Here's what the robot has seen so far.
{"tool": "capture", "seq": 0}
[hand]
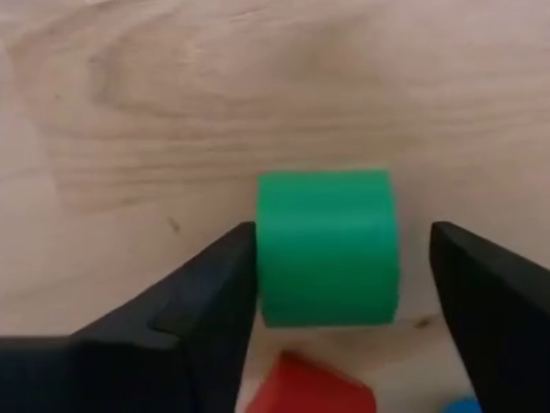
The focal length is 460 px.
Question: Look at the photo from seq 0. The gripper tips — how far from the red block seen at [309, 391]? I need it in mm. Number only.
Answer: 41

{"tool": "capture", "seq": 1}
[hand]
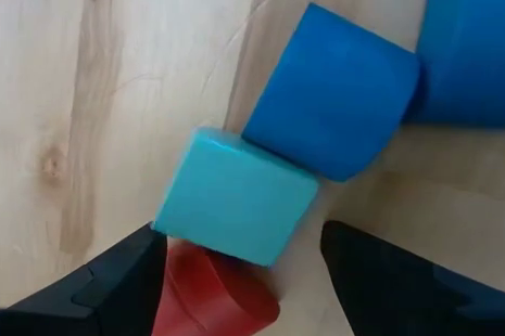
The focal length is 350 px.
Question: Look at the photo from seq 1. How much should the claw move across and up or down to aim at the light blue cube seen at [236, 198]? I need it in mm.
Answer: left 4, up 22

